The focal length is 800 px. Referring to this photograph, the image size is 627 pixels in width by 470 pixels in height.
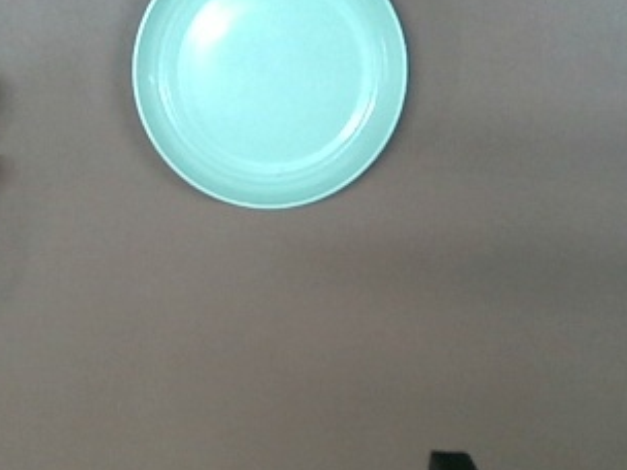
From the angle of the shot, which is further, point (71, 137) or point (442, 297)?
point (442, 297)

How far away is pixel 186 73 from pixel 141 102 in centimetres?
4.2

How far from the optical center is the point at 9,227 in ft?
2.01

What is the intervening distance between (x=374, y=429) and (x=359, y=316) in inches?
3.90

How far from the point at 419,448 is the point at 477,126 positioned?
0.27 metres

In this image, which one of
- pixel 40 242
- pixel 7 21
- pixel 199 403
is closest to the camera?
pixel 7 21

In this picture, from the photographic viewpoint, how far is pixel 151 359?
645 millimetres

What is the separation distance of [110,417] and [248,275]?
0.552ft

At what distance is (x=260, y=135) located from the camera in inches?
23.70

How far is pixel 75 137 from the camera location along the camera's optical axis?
1.967 feet

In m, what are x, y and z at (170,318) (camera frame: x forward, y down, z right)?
(0.638, 0.067, -0.116)

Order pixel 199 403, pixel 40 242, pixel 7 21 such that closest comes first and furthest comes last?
1. pixel 7 21
2. pixel 40 242
3. pixel 199 403

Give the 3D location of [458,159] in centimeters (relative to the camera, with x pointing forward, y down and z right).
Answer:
(61.9, -5.8, 10.9)

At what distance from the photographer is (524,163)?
623mm

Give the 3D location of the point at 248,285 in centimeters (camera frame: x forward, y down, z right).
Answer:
(63.5, 4.0, -5.3)

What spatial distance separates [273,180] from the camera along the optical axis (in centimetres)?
60.4

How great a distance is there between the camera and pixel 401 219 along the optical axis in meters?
0.63

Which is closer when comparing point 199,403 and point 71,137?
point 71,137

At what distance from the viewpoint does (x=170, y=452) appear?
66.6 cm

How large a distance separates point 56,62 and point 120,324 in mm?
212

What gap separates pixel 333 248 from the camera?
2.070 ft

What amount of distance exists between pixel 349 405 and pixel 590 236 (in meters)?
0.23

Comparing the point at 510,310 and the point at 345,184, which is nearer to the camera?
the point at 345,184
